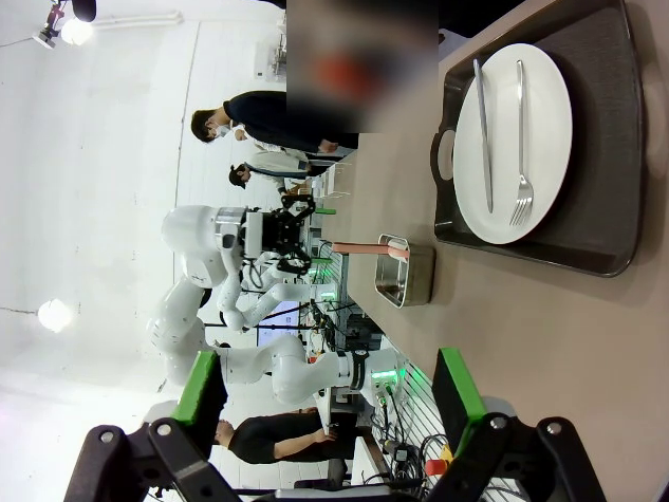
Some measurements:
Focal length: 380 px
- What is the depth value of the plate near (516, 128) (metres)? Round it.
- The plate near (516, 128) sits about 0.43 m away.
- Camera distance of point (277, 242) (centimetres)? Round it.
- Estimated at 70 cm.
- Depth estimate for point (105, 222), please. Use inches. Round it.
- It's 156 in away.
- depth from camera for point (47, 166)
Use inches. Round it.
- Close to 144 in.
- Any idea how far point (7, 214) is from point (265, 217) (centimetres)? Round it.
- approx 490 cm
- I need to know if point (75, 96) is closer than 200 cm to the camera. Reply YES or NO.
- NO.
